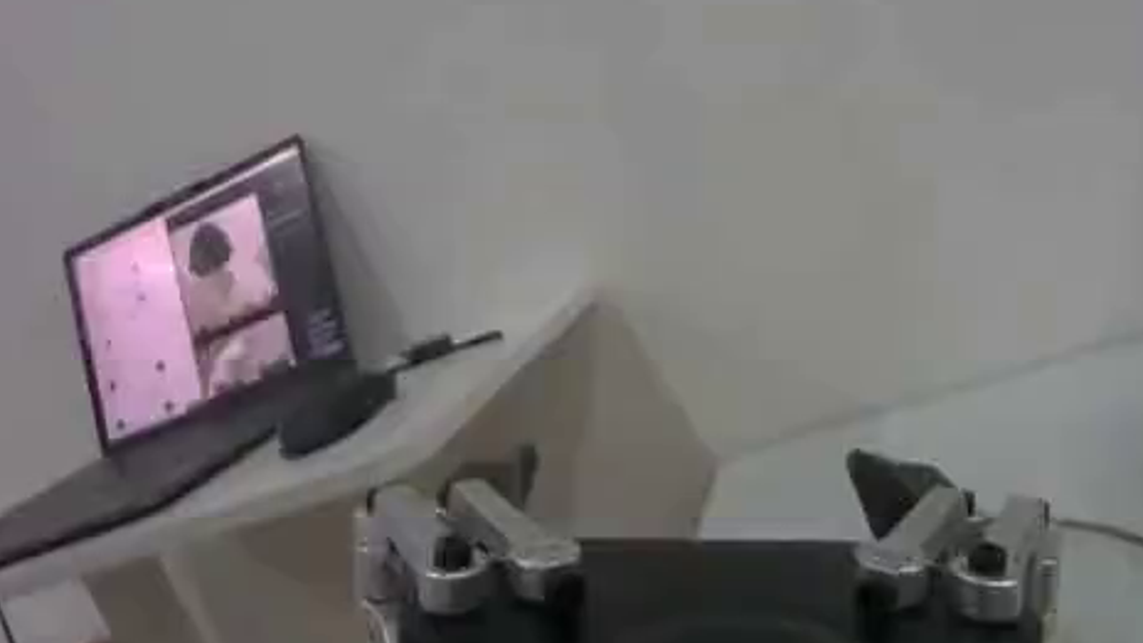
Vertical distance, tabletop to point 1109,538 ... 0.0 in
